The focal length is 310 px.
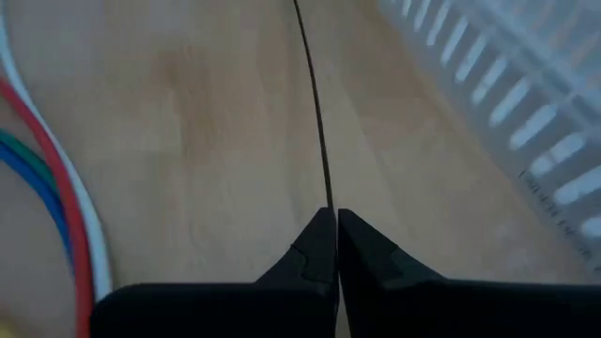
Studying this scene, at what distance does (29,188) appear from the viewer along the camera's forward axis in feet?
0.438

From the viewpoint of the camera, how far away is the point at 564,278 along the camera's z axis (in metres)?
0.124

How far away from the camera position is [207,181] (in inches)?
5.58

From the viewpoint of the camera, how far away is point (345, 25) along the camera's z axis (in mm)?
204

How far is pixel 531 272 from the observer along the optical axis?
12.5cm

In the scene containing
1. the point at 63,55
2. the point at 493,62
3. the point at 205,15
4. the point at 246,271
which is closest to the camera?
the point at 246,271

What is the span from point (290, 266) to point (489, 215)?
0.377 feet

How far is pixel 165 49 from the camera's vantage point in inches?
6.82

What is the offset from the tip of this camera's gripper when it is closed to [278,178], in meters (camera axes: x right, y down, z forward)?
(-0.022, -0.014, 0.035)

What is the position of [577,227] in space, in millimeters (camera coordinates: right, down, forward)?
(123, 26, 134)

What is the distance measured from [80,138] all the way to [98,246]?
0.060m

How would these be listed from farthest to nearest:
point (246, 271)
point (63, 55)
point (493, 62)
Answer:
point (63, 55) > point (493, 62) > point (246, 271)

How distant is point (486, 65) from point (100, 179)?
19.1cm

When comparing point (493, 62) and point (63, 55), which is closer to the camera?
point (493, 62)

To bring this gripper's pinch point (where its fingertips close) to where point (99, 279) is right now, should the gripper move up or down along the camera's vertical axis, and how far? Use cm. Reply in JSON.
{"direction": "down", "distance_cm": 2.2}

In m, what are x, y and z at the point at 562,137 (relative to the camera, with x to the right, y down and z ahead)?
(0.110, -0.013, 0.128)

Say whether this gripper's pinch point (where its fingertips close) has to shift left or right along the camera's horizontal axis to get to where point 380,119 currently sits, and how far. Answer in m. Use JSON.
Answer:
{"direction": "right", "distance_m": 0.032}

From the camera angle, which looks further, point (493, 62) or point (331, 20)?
point (331, 20)

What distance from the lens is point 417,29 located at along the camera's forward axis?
0.180 meters

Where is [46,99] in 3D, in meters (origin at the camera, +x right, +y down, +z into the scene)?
(-0.129, -0.035, 0.151)

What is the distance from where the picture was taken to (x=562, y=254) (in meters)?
0.130

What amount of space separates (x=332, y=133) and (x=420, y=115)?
0.053m

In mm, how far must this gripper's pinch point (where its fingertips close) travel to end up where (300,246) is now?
36

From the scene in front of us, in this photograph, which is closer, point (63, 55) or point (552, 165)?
point (552, 165)

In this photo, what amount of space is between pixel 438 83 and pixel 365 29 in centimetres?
6.4

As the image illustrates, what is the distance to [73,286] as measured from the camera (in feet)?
0.374

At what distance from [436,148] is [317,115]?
65mm
